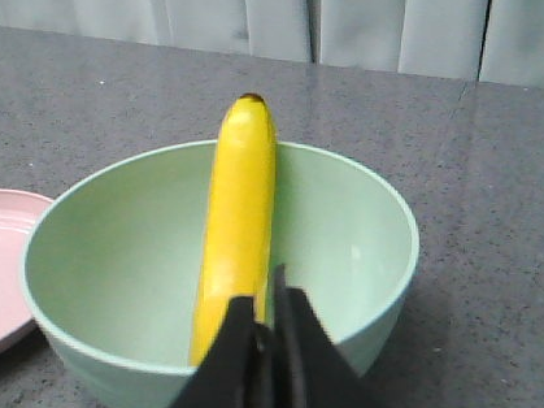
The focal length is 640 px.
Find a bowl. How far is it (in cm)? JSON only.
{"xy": [114, 247], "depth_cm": 39.1}
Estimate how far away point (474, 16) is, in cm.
69.6
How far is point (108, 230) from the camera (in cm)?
38.7
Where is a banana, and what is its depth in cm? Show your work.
Position in the image: (242, 187)
Endpoints: (205, 227), (270, 234)
Size in the image = sqrt((270 - 205)**2 + (234 - 227)**2) = 65 px
Physical size ~ 3.7 cm
Depth = focal length * physical size / size in the image = 640 * 3.7 / 65 = 36.4 cm
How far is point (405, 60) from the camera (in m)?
0.753
